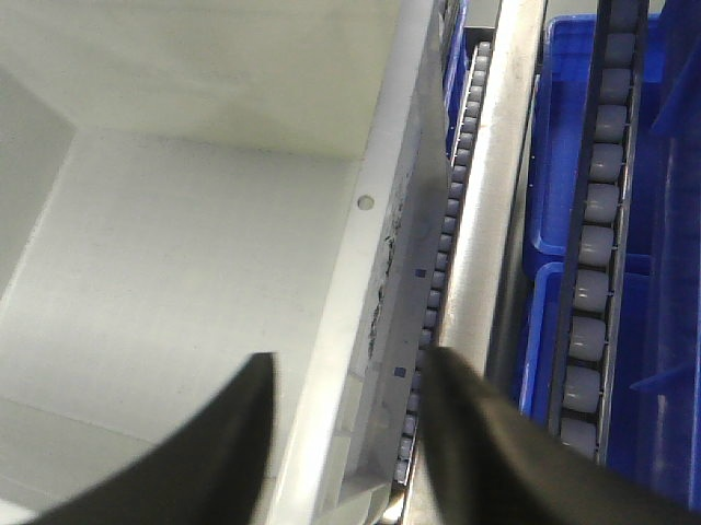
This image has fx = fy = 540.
the point at x=76, y=211 z distance from camera (centimetres):
50
the point at x=124, y=306 range from camera (centimetres):
45
nearest pick (the point at x=93, y=23, the point at x=579, y=175):
point at x=93, y=23
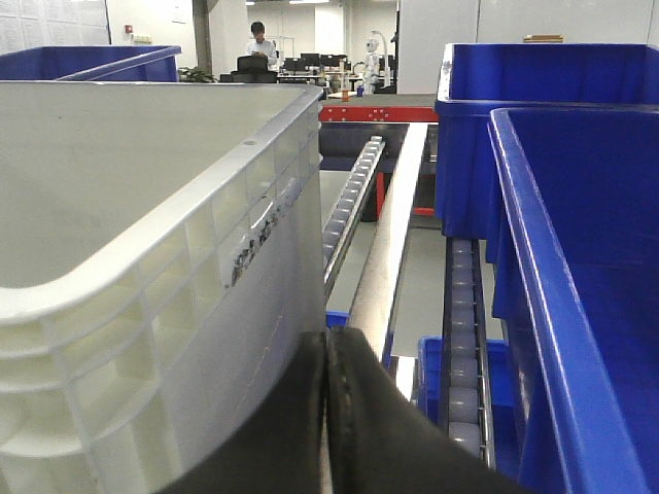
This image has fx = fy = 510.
the point at x=485, y=285 z distance from camera (centimetres):
57
the point at x=622, y=53 range from camera (centimetres):
86
nearest pick (the point at x=619, y=289, the point at x=142, y=294):
point at x=142, y=294
